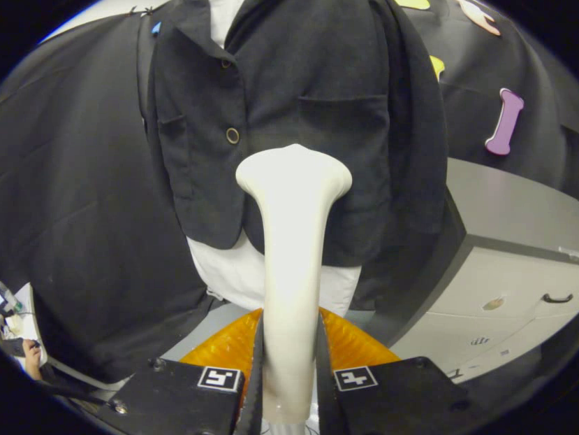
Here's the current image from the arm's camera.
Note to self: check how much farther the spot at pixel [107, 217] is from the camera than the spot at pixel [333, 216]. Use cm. 45.4 centimeters
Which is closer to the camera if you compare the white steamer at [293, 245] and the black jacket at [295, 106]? The white steamer
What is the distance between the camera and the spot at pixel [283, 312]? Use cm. 11.3 centimeters
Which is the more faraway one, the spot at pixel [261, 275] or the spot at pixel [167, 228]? The spot at pixel [167, 228]
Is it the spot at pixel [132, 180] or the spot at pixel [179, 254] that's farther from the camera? The spot at pixel [179, 254]
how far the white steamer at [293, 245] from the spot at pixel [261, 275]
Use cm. 26.1 centimeters
